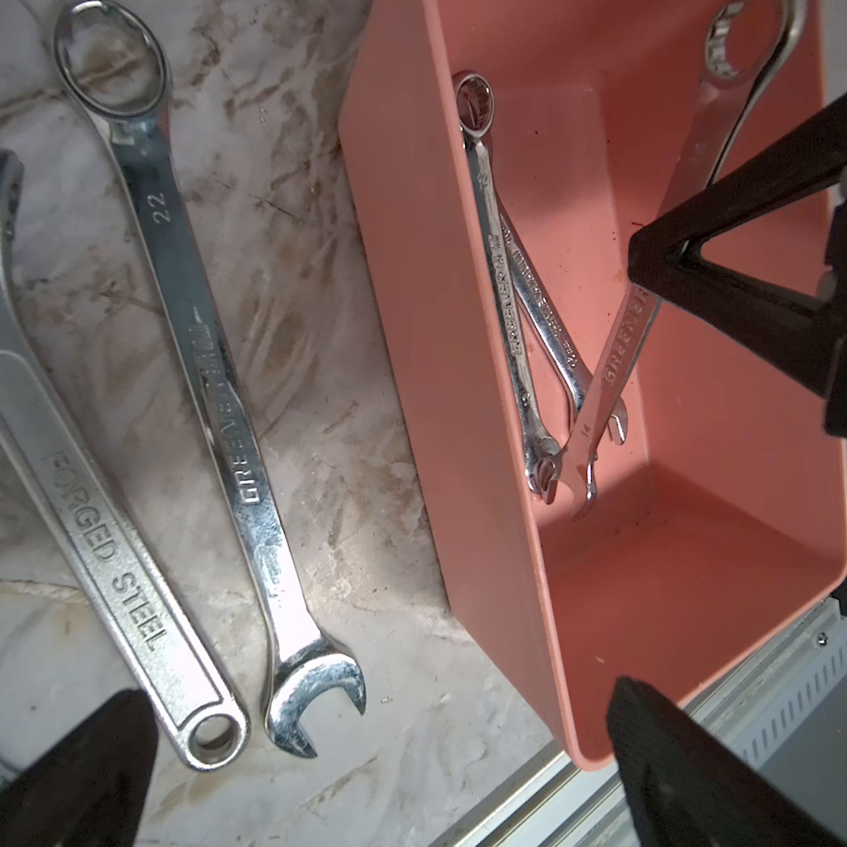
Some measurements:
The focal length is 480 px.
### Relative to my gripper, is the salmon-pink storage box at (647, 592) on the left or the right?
The salmon-pink storage box? right.

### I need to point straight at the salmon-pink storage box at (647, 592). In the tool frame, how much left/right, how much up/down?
Shift 12.0 cm right and 6.8 cm down.

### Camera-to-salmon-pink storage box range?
Depth: 21.6 cm.

